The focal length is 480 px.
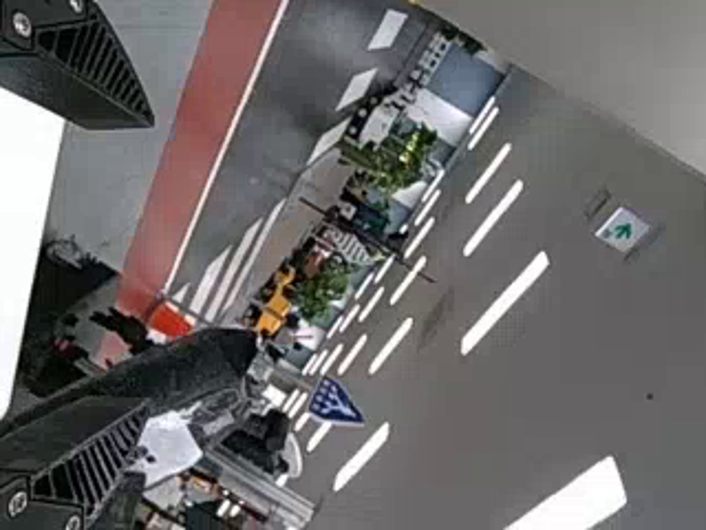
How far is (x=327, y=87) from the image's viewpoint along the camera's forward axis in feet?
17.97

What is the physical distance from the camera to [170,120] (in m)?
2.38

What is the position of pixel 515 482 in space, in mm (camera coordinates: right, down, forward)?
(944, 1274, 2837)

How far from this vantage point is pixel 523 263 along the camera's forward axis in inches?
186.43

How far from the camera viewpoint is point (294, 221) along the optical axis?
892.5cm

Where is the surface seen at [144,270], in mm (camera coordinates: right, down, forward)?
(-1504, 40, 3357)

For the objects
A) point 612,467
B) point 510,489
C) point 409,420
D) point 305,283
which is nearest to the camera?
point 612,467

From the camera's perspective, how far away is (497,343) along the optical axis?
4.23 metres

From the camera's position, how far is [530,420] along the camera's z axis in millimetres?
3069

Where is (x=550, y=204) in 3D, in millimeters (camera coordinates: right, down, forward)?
(2039, -630, 5053)

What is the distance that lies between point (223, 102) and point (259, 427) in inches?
80.86

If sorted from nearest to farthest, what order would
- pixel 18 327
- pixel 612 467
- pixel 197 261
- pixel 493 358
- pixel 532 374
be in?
pixel 18 327 → pixel 612 467 → pixel 532 374 → pixel 493 358 → pixel 197 261

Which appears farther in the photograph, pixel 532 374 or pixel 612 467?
pixel 532 374

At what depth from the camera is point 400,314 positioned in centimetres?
818.6

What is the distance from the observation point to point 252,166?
174.41 inches

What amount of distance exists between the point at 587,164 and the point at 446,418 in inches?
110.71

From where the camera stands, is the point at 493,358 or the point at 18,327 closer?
the point at 18,327

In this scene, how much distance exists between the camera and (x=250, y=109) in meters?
3.51

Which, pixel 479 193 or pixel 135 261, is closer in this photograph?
pixel 135 261

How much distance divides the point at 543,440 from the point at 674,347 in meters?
0.90

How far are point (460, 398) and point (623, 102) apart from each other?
2.94 meters

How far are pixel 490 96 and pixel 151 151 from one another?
12.14 m

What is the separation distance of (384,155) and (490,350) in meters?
5.86
